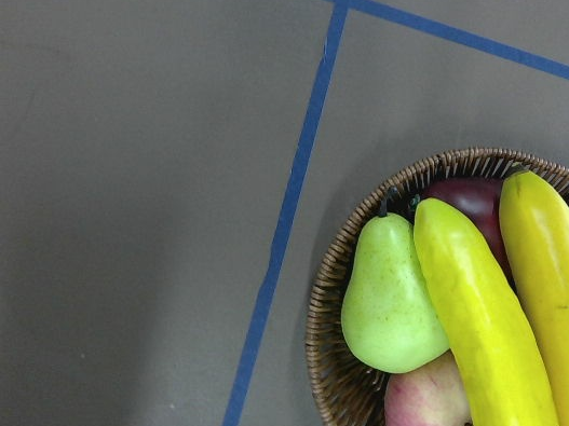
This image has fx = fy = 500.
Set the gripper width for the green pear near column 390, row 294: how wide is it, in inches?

Roughly 2.1 inches.

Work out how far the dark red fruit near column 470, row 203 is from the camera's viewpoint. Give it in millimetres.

I'd estimate 297 millimetres.

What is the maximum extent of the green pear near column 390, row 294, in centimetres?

Maybe 8.4 centimetres.

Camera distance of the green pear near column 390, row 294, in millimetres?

276 millimetres.

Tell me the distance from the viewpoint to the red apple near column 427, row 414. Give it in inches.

It's roughly 10.8 inches from the lens.

